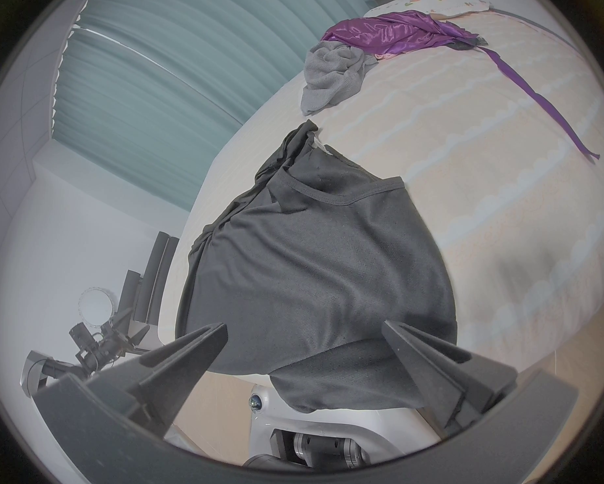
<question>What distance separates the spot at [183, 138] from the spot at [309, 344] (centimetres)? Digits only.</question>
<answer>212.4</answer>
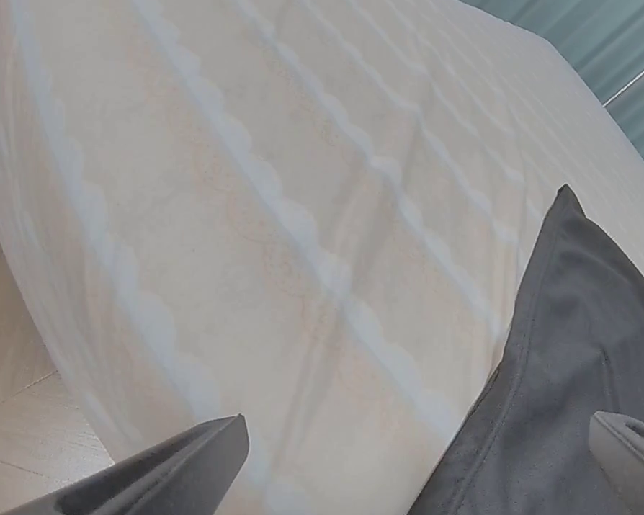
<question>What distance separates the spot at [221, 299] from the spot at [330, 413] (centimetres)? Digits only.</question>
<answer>6.2</answer>
